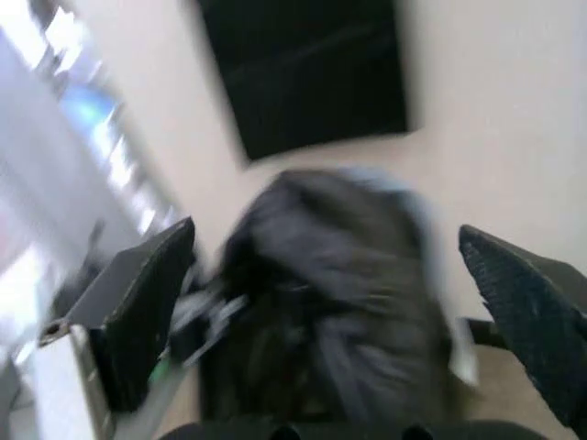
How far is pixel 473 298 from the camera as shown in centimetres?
56.2

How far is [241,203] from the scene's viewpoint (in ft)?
2.235

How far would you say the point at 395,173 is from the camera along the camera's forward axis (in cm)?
48.6

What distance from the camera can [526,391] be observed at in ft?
1.771
